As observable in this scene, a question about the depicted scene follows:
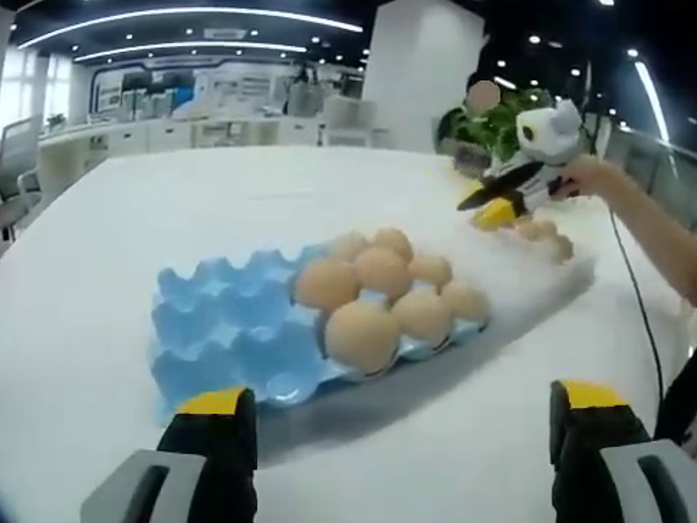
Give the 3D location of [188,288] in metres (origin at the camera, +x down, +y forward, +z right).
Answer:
(0.021, 0.215, -0.125)

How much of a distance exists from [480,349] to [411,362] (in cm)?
6.0

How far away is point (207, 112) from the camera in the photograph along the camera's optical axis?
2308 mm

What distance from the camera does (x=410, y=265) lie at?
0.787 ft

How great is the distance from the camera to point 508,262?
0.31 meters

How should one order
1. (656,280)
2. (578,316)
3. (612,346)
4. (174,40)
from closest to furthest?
(612,346), (578,316), (656,280), (174,40)

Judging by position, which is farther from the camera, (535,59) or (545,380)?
(535,59)

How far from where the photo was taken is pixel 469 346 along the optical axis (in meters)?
0.22

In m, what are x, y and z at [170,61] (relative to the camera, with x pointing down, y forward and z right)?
(-3.117, 3.527, -3.074)

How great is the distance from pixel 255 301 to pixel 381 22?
169.72 inches

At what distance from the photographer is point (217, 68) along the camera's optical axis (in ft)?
12.16

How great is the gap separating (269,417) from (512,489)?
0.458ft

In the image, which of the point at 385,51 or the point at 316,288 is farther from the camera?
the point at 385,51

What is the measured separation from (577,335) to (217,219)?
453 millimetres

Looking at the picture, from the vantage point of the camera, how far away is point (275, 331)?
0.569 feet

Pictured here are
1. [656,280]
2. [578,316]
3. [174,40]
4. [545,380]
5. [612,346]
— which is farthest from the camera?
[174,40]

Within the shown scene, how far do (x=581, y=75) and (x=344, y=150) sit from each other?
3.78m

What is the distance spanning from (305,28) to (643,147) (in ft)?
16.77

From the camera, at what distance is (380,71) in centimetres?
328.7

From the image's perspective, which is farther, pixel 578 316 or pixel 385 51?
pixel 385 51

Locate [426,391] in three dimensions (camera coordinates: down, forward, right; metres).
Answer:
(0.084, 0.179, 0.047)

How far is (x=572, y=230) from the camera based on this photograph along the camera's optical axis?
21.67 inches

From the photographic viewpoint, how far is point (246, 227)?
0.38 metres
